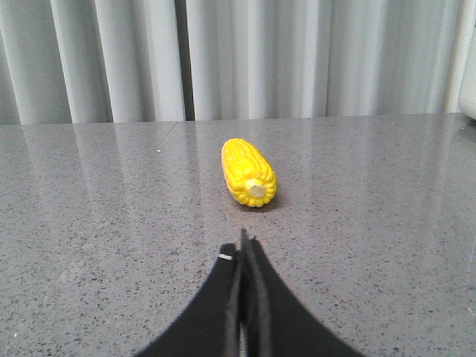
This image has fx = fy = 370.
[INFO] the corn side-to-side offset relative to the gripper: Right 0.8 cm.
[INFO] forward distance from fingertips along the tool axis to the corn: 24.1 cm.
